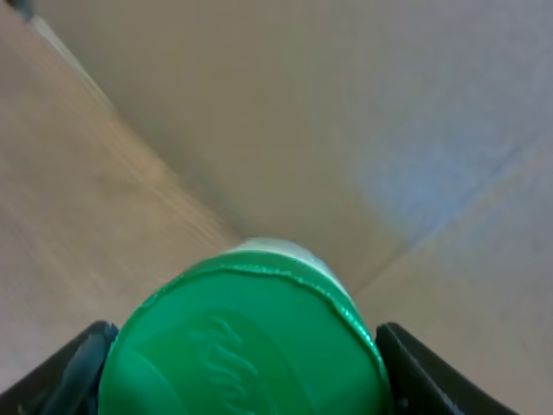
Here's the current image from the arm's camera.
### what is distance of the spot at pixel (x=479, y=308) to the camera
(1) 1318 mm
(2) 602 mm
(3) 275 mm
3

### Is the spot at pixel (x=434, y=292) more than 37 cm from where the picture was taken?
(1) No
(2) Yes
1

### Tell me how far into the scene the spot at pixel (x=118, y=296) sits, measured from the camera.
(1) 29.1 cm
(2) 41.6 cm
1

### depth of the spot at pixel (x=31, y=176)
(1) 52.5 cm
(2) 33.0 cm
2

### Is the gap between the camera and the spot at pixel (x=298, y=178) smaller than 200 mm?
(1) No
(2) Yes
1

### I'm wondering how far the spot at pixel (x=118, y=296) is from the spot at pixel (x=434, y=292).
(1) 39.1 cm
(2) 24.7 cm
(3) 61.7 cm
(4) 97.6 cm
2

